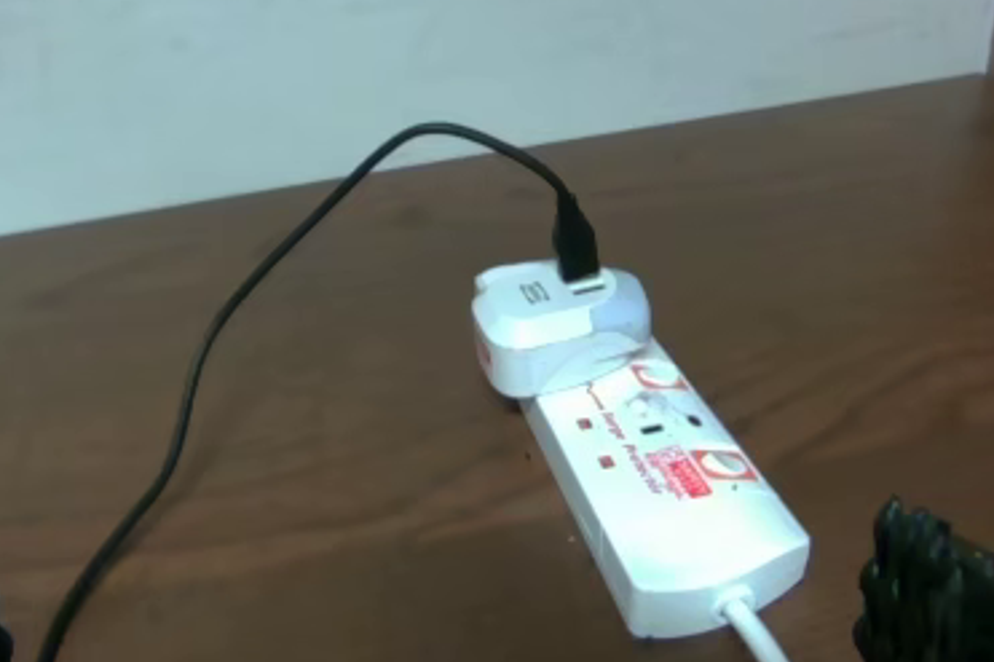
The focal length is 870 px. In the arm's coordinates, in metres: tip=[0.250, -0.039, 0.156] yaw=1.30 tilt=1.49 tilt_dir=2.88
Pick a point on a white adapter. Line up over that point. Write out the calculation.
White adapter: at (558, 320)
Going straight down, the gripper lands: below the picture
Gap right in the picture ≈ 0.047 m
Gap up in the picture ≈ 0.224 m
Picture right, in the arm's axes = (cos(yaw), sin(yaw)) = (cos(1.30), sin(1.30)) = (0.267, 0.964)
Picture up, in the arm's axes = (-sin(yaw), cos(yaw)) = (-0.964, 0.267)
Move = gap right × picture right + gap up × picture up = 0.047 × (0.267, 0.964) + 0.224 × (-0.964, 0.267) = (-0.203, 0.105) m
Goal = tip + move = (0.250, -0.039) + (-0.203, 0.105) = (0.047, 0.066) m
Distance to move = √((-0.203)² + 0.105²) = 0.229 m
Lined up before the move (within 0.02 m)? 0.229 ≥ 0.02, so no
